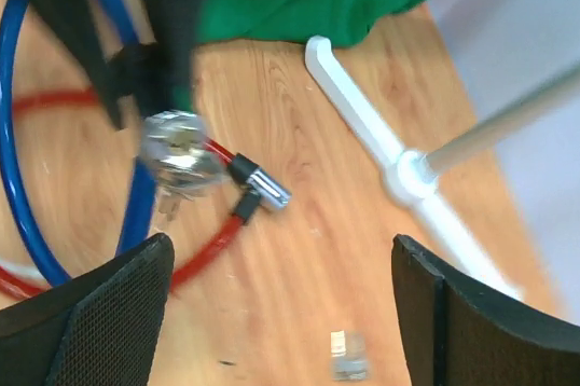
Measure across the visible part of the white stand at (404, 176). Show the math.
Real span ≈ 5.1 cm
Edge pixels: (387, 189), (425, 161)
Span in pixels = √((425 − 387)² + (189 − 161)²) = 47 px
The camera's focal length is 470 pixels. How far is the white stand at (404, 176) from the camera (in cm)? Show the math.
Distance from the camera = focal length × real span / span in pixels = 470 × 5.1 / 47 = 51.0 cm
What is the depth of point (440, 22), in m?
0.68
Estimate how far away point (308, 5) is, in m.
0.48
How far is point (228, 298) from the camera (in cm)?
35.8
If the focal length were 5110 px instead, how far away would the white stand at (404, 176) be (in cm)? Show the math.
Distance from the camera = focal length × real span / span in pixels = 5110 × 5.1 / 47 = 554.5 cm
